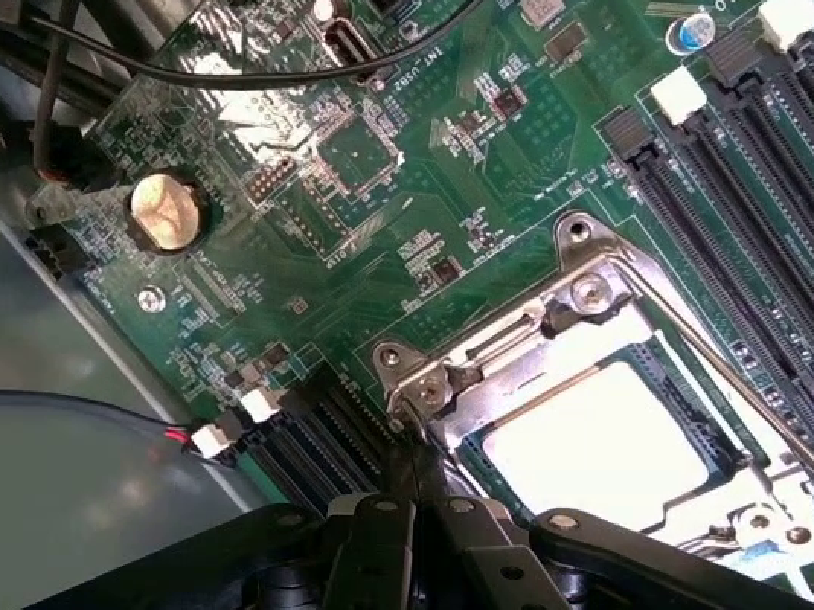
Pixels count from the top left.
- Looking at the picture, what's the actual width of the round coin battery near 166,211?
- 2.1 cm.
- The round coin battery near 166,211 — depth?
- 15.6 cm.
